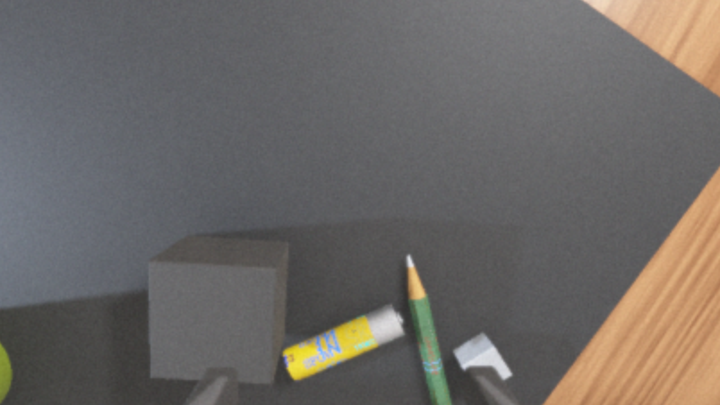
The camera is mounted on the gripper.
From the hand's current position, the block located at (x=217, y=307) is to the left.
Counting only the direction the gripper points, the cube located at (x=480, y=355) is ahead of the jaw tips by 9.3 cm.
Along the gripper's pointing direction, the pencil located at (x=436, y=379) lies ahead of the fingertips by 10.2 cm.
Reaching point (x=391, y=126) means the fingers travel 2.1 cm to the right, 8.5 cm up and 11.0 cm forward.
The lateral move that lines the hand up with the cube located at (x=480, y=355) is 7.0 cm to the right.
